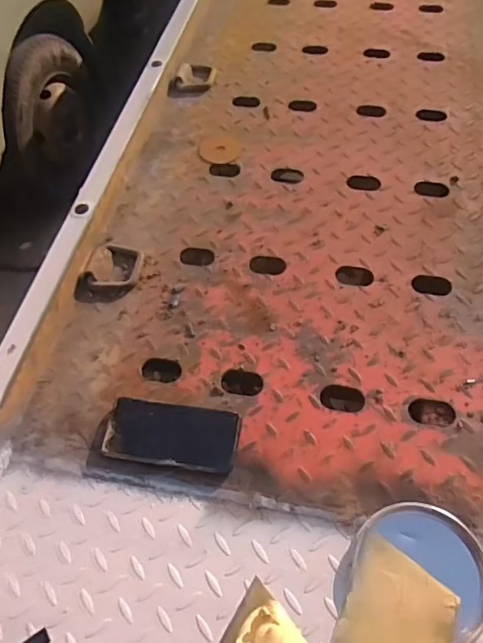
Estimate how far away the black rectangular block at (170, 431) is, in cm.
62.0
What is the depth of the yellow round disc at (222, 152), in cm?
92.6
